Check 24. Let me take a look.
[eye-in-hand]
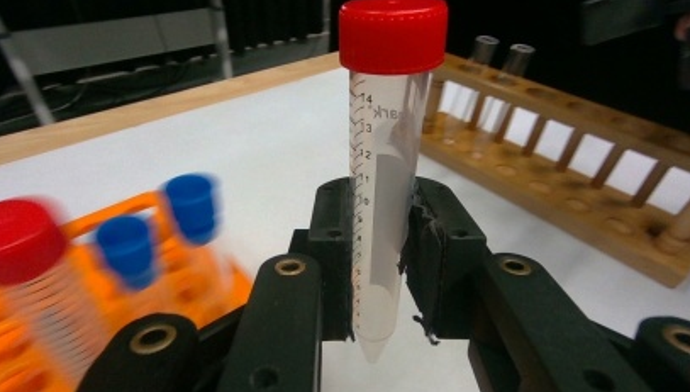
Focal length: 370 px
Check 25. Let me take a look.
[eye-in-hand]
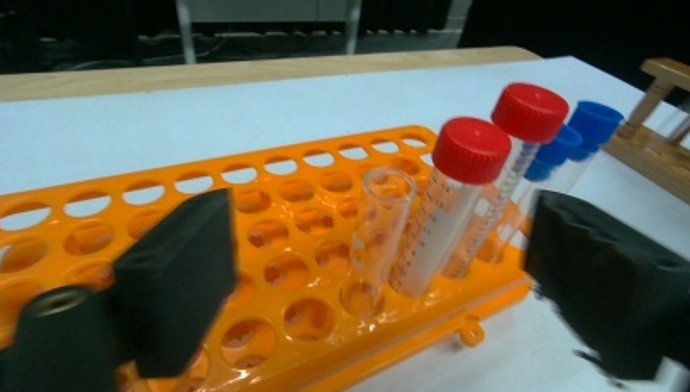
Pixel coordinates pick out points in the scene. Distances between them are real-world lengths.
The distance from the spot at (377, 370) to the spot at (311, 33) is 2.297 meters.
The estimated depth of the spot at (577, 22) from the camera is 1.045 meters.
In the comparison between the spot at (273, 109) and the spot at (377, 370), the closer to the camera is the spot at (377, 370).
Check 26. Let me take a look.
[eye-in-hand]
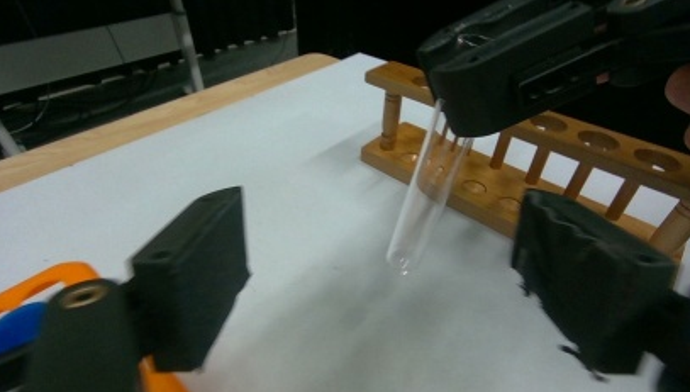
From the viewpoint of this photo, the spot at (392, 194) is 0.310 meters away.
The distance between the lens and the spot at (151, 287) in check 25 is 0.061 meters.
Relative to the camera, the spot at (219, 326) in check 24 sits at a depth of 0.070 meters.
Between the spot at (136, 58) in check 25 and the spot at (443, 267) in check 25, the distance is 1.638 meters.
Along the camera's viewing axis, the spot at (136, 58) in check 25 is 1.432 meters out.
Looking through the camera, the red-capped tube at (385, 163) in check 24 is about 0.073 meters away.
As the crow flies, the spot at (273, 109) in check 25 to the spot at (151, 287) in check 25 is 0.292 meters.
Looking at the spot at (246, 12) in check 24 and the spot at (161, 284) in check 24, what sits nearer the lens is the spot at (161, 284) in check 24.
